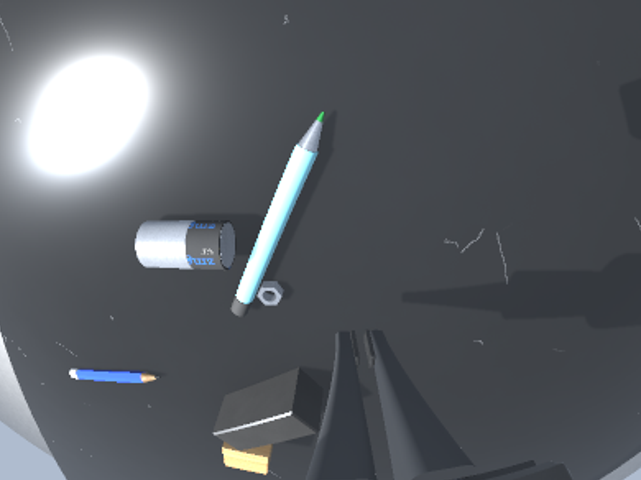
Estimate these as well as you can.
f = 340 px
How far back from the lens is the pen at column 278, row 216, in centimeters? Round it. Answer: Roughly 17 centimeters.
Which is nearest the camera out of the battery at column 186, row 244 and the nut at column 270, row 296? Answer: The battery.
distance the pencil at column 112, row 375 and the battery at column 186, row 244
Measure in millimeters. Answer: Roughly 197 millimeters.
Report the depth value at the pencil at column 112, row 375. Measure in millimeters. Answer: Roughly 256 millimeters.
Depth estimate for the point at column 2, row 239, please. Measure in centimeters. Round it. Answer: Roughly 20 centimeters.
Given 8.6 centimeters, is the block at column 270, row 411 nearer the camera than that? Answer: No.
